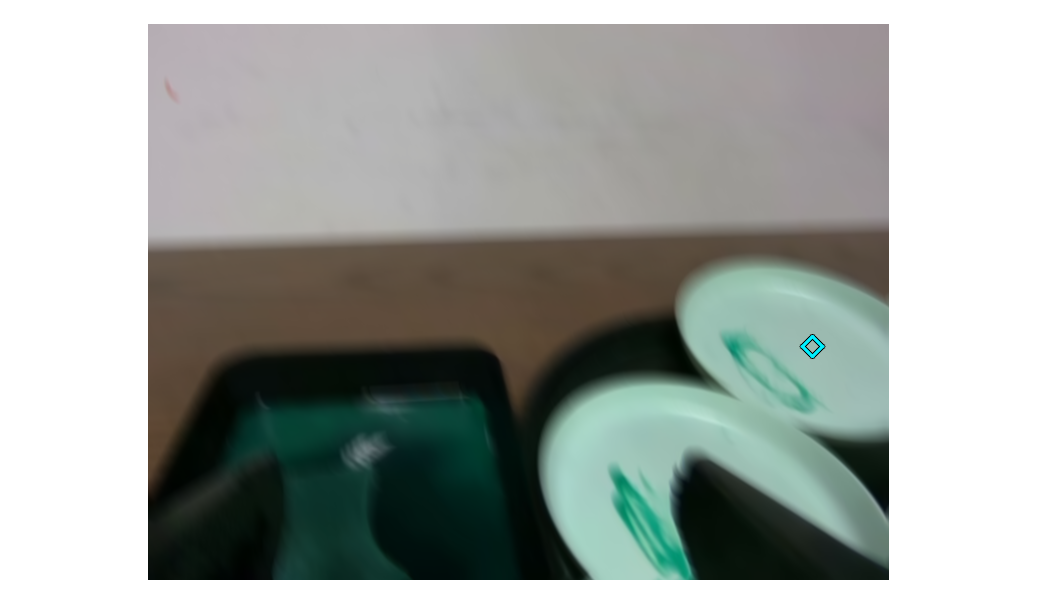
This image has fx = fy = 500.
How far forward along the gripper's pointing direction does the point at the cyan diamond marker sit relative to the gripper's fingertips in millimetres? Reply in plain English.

For the fingertips to be even with the point at the cyan diamond marker, the arm must advance 277 millimetres.

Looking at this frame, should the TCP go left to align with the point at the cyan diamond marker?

nope

